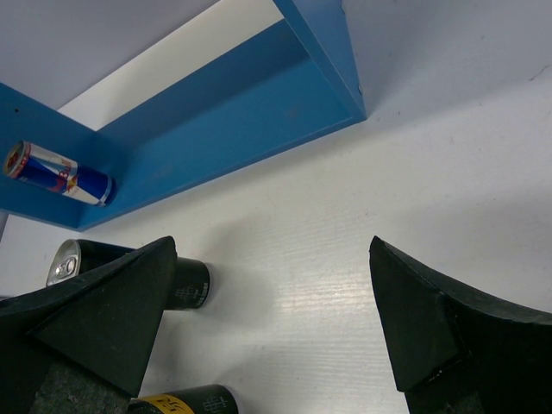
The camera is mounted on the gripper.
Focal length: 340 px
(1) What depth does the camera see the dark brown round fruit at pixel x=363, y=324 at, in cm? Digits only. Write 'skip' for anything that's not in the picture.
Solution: skip
